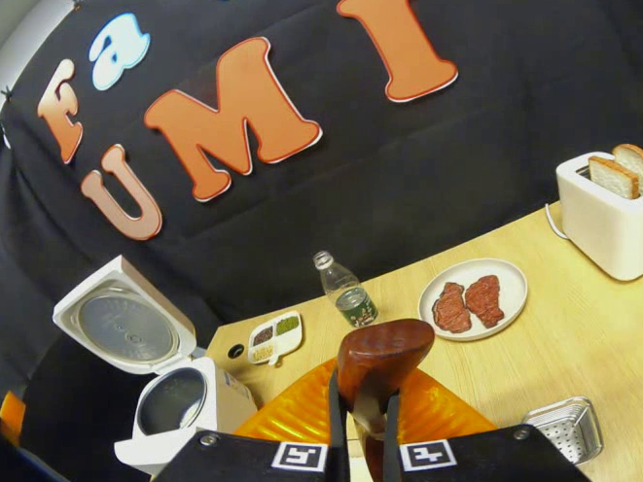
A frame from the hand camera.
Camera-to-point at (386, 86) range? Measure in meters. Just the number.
0.564
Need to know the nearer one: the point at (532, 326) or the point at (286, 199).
point at (532, 326)
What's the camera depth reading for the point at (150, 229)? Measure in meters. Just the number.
0.820
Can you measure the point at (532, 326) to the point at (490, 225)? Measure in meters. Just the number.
0.373
